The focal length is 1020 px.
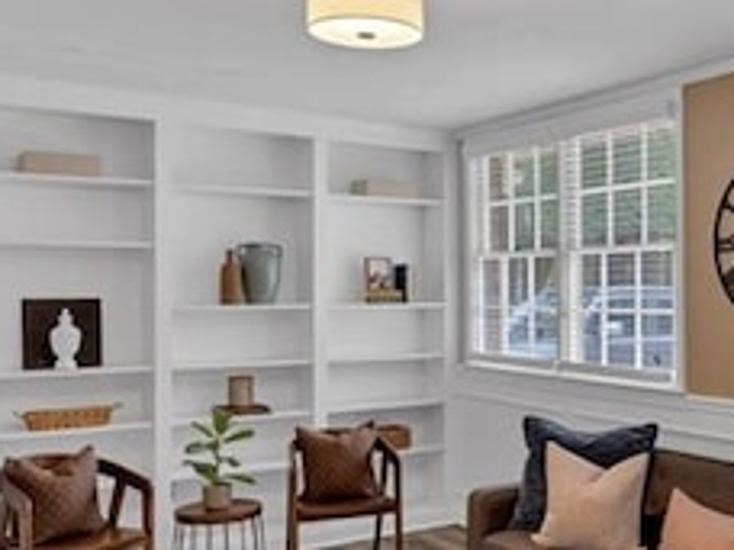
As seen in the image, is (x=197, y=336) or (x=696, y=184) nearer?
(x=696, y=184)

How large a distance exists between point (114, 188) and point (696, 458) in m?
3.50

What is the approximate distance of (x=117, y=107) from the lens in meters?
5.76

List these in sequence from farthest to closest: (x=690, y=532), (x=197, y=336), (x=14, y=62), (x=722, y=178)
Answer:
(x=197, y=336) → (x=14, y=62) → (x=722, y=178) → (x=690, y=532)

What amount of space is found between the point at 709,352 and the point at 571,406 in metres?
1.15

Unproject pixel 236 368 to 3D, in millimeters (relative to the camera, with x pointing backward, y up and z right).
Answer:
(-6060, -531, -678)

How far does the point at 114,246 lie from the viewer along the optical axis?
567 centimetres

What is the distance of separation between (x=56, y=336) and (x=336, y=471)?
5.35ft

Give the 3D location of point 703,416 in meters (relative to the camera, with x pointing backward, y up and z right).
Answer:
(-4.41, -0.64, 1.51)

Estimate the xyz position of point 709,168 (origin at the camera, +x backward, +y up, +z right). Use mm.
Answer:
(-4406, 486, 1530)

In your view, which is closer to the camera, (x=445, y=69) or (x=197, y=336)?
(x=445, y=69)

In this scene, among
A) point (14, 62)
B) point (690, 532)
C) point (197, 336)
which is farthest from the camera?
point (197, 336)

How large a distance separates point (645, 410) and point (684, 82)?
5.19 ft

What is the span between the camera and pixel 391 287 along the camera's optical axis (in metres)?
6.50

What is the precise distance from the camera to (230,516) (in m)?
4.96

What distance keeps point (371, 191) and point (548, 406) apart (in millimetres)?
1768

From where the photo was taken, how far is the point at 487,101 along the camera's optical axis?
557 centimetres

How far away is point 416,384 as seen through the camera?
6753 millimetres

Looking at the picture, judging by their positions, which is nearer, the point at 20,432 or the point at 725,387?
the point at 725,387

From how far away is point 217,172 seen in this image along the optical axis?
6287mm

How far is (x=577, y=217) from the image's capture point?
17.9 feet

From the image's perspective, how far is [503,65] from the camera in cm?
472

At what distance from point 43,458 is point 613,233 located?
2.84 m
